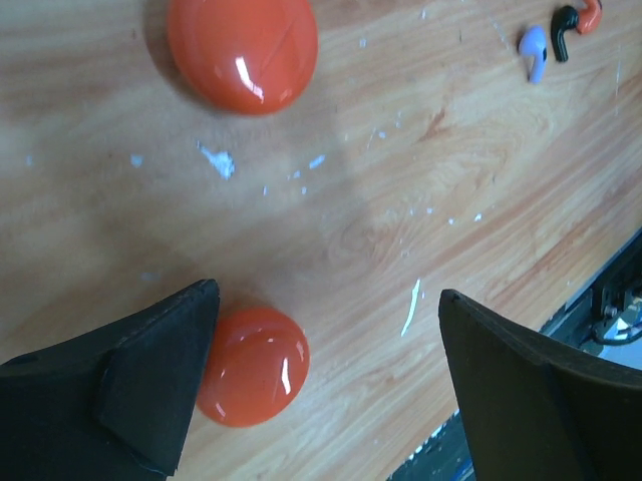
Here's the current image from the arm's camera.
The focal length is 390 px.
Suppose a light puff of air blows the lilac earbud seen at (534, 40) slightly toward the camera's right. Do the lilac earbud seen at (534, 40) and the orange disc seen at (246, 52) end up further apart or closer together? further apart
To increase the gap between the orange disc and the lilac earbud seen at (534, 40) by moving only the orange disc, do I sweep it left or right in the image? left
